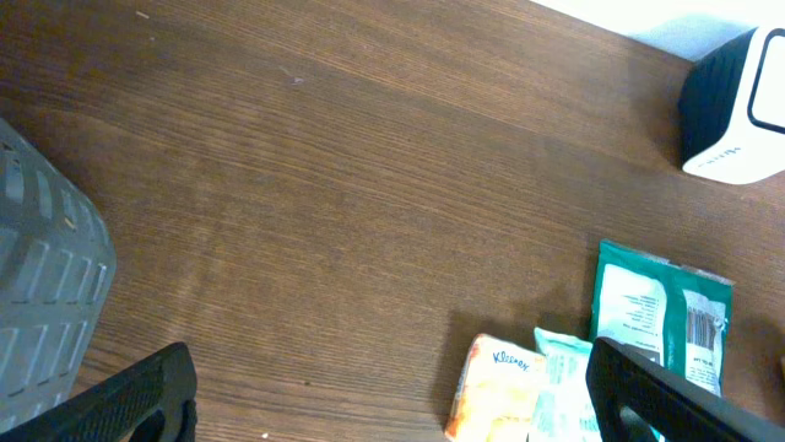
Operator: Would pulling the grey basket at (58, 259) to the right bring it closer to the centre of the photo?
Robot: yes
Operator: In photo terms, if a rope tied to the barcode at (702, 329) is pulled leftwards, does the barcode move away from the centre or toward the centre?
Robot: toward the centre
Operator: Which way should the gripper drift, right or left, to steer clear of the grey basket at (58, 259)?
Robot: right
Operator: Which direction, left or right, do you sweep the barcode to get it farther from the gripper, as the camera sees it?
Robot: right
